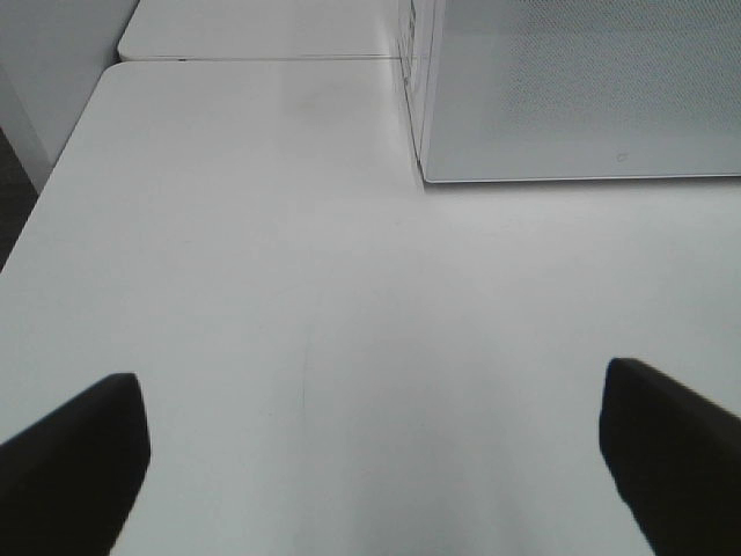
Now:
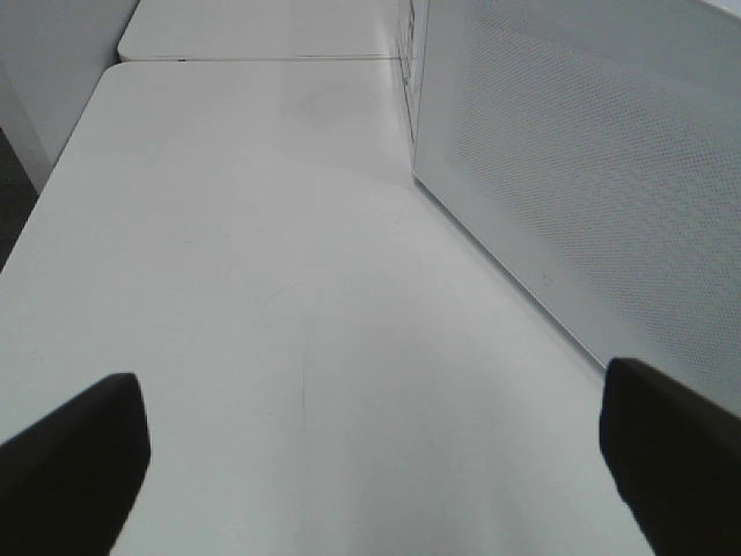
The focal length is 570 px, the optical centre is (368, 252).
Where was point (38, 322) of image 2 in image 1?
[38, 322]
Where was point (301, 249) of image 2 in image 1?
[301, 249]
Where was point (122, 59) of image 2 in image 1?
[122, 59]
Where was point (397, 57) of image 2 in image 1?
[398, 57]
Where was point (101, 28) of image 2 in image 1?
[101, 27]
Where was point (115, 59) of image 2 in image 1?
[115, 59]
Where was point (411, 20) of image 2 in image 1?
[412, 19]
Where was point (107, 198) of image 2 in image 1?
[106, 198]
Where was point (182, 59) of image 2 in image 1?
[182, 59]
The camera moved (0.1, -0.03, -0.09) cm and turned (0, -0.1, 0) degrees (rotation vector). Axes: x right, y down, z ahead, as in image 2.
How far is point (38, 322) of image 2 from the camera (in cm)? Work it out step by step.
Match in image 1: (38, 322)
Lens distortion: small
Corrected for the turn = (38, 322) rotated by (0, 0.1, 0) degrees = (39, 322)
Disparity in x = 39 − 38 = 1 px, too small to triangulate
Estimated depth ≈ 43.5 cm
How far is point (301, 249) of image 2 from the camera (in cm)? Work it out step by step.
Match in image 1: (301, 249)
Lens distortion: small
Corrected for the turn = (301, 249) rotated by (0, 0.1, 0) degrees = (302, 249)
Disparity in x = 302 − 301 = 1 px, too small to triangulate
Estimated depth ≈ 48.6 cm
